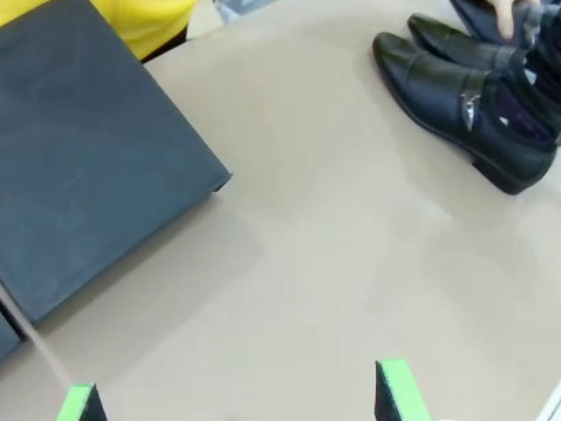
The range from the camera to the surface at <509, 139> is 53.6 centimeters.
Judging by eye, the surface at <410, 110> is 60.5 centimeters from the camera.
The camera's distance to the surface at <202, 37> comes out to 60.4 centimeters.
